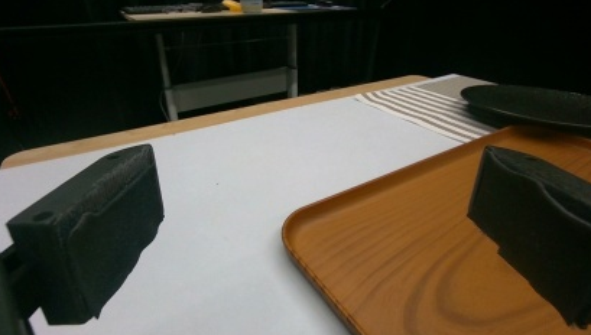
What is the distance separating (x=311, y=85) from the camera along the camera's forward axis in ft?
6.294

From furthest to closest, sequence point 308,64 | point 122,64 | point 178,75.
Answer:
point 308,64, point 178,75, point 122,64

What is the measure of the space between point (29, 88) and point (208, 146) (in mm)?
1509

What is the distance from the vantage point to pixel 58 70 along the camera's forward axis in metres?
1.394

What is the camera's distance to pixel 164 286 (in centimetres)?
19.7

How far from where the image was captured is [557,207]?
65 millimetres

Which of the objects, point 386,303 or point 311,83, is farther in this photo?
point 311,83

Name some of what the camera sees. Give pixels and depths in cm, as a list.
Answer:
- placemat (434, 106): 50.5 cm
- plate (536, 106): 45.4 cm
- tray (390, 238): 23.5 cm

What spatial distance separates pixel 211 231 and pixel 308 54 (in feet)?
5.722

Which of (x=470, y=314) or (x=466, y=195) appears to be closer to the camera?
(x=470, y=314)

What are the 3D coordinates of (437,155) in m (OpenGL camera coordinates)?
(0.148, 0.013, -0.328)

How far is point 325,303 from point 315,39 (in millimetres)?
1823

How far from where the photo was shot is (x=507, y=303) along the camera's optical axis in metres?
0.186

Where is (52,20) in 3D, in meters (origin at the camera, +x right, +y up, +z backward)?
(-0.928, 0.561, -1.184)

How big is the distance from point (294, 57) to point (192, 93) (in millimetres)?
561

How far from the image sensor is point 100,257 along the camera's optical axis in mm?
65

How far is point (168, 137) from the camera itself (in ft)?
1.311

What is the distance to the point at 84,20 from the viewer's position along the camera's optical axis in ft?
3.960
